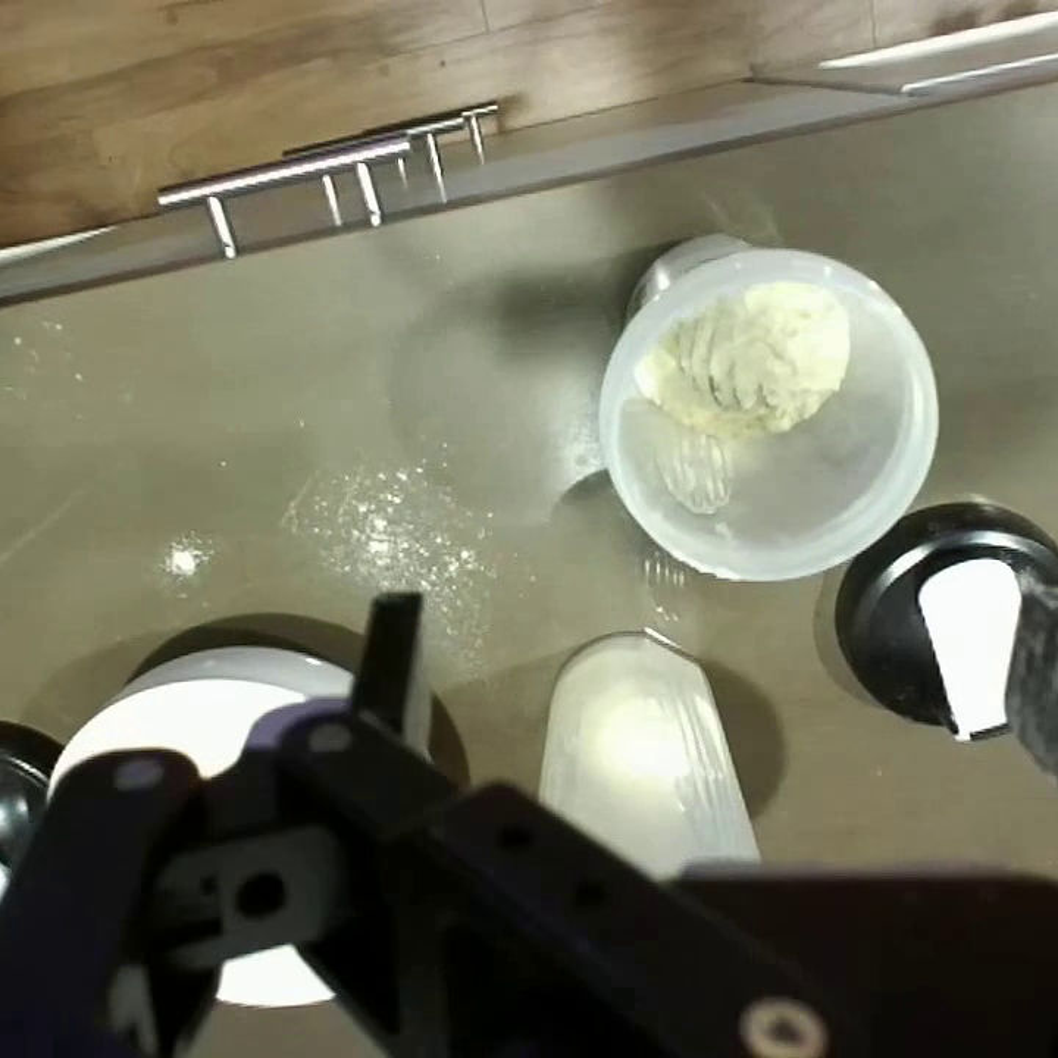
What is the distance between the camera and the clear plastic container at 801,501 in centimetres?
~33.3 centimeters
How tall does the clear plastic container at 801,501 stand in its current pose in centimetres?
~13.0 centimeters
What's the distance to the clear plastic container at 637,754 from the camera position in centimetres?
~38.7 centimeters
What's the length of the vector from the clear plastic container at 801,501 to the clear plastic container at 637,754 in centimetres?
~11.4 centimeters
